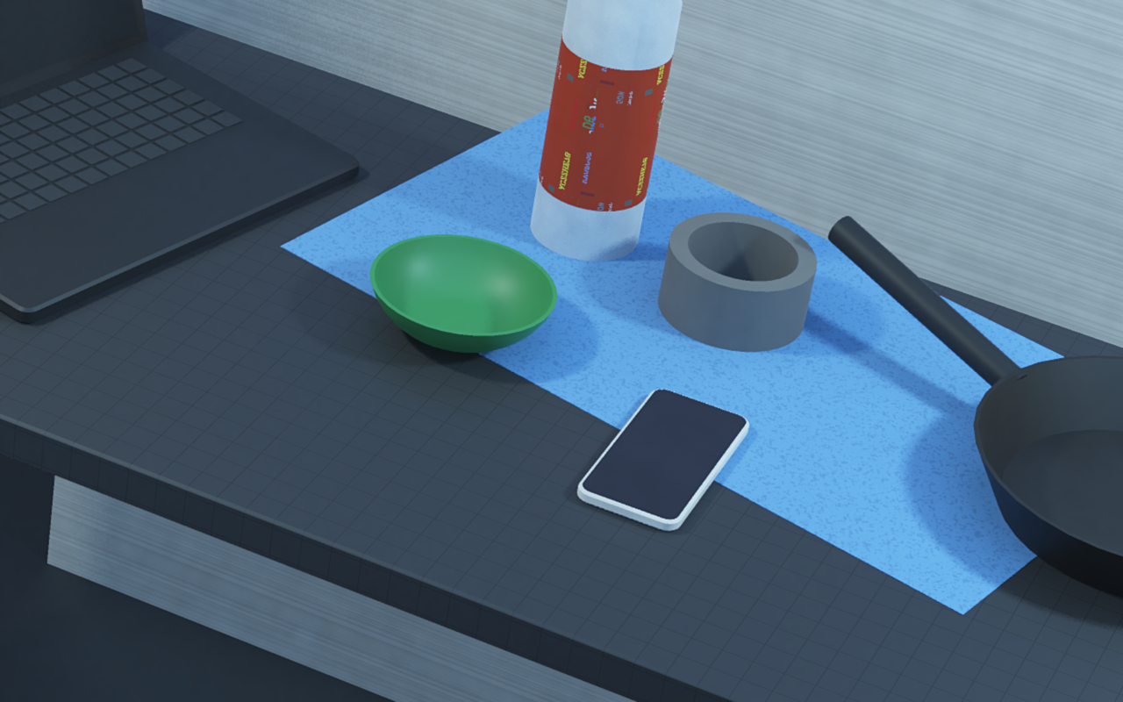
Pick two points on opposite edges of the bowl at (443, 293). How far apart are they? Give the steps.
Actual size ≈ 12.0 cm
Edges: (375, 293), (556, 293)
Apparent size = 556 - 375 = 181 px
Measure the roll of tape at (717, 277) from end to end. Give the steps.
Actual size ≈ 9.9 cm
Edges: (664, 267), (810, 296)
Apparent size = √((810 - 664)² + (296 - 267)²) = 149 px
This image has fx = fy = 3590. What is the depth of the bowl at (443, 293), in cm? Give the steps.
Distance = focal length · actual size / apparent size = 3590 · 12.0 / 181 = 238.0 cm
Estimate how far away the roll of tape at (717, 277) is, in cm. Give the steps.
Distance = focal length · actual size / apparent size = 3590 · 9.9 / 149 = 238.5 cm
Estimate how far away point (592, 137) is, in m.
2.419
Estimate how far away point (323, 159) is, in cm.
251.1
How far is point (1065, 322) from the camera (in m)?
2.898
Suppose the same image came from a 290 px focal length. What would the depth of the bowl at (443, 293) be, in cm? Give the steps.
Distance = focal length · actual size / apparent size = 290 · 12.0 / 181 = 19.2 cm
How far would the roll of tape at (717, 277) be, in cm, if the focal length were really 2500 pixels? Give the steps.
Distance = focal length · actual size / apparent size = 2500 · 9.9 / 149 = 166.1 cm
